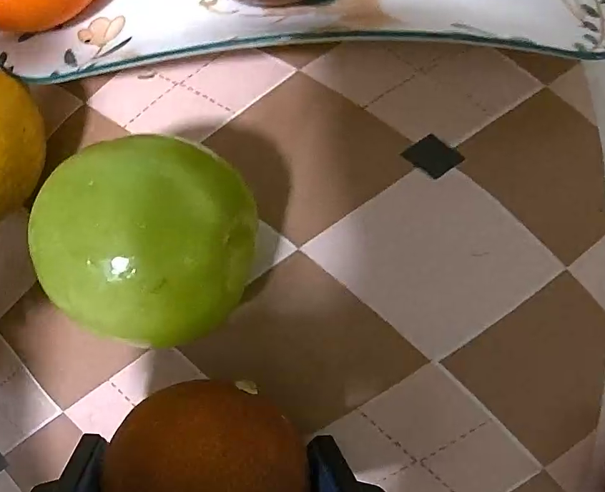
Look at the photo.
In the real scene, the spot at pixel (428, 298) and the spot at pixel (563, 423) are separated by 6 centimeters, point to point.
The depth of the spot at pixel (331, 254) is 13 centimeters.
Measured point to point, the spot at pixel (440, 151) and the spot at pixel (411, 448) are 9 centimeters apart.
